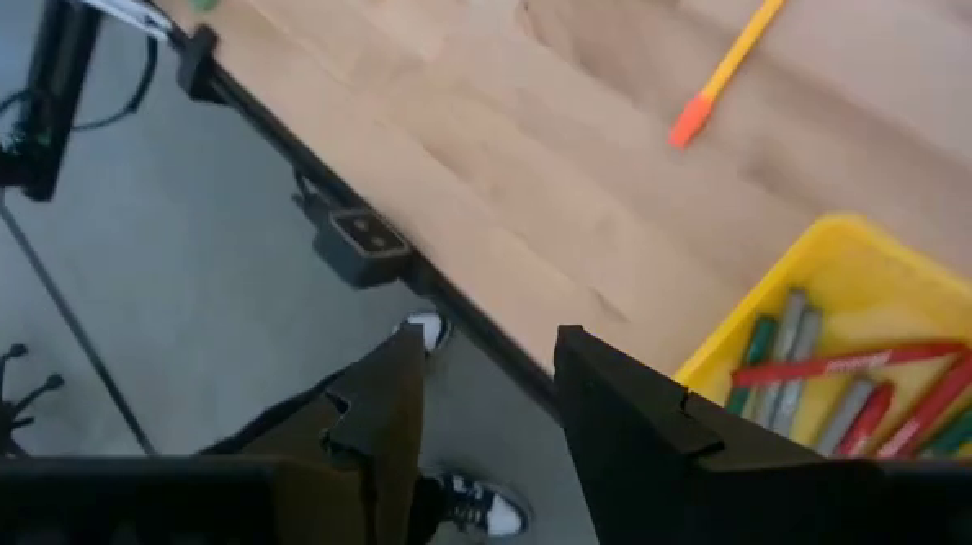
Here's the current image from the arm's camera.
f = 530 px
Input: Would taping a card over the left half of the image leave the yellow bin at (891, 299) mostly uncovered?
Output: Yes.
Input: To find the yellow bin at (891, 299) in a copy of this photo flipped top-to-bottom, should you look on the right or left?
Output: Right.
Input: If this photo were cut into a left photo and a right photo, which one, right or left, would the yellow pencil at (695, 115) mostly fit into?
Output: Right.
